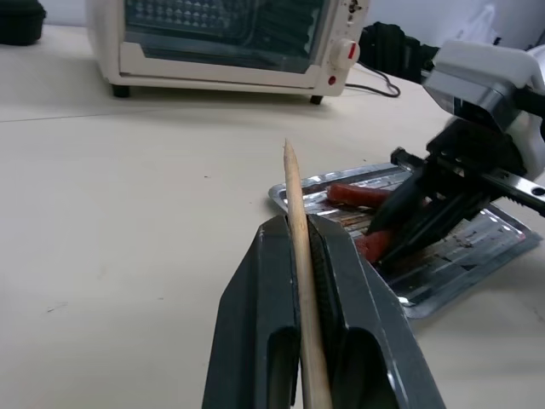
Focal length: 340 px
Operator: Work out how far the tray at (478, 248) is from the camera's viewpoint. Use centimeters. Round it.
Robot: 26
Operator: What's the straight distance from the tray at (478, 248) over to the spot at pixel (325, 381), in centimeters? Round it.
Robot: 25
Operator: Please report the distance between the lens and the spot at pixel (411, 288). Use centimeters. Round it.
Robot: 20
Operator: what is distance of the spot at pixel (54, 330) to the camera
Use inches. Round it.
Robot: 5
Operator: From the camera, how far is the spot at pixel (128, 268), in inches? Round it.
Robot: 7
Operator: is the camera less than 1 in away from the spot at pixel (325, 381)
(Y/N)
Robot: N
